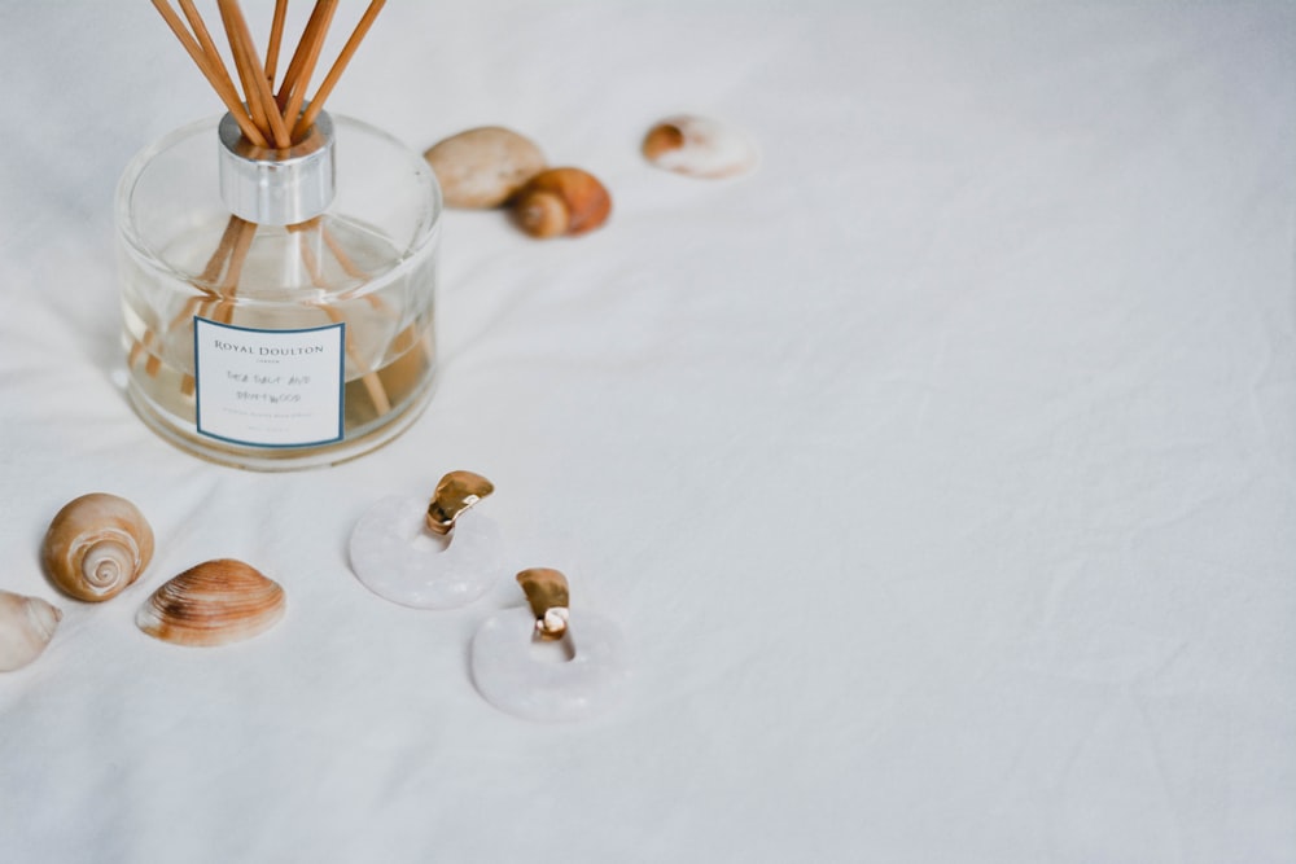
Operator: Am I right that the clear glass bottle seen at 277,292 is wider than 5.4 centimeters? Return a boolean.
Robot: True
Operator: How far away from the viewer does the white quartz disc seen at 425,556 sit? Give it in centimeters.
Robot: 66.4 centimeters.
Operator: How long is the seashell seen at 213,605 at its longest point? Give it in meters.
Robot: 0.041 meters.
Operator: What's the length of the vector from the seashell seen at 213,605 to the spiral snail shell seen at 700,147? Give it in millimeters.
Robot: 285 millimeters.
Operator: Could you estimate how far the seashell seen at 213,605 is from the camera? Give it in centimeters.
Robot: 63.6 centimeters.
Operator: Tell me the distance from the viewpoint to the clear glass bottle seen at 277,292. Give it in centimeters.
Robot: 66.2 centimeters.
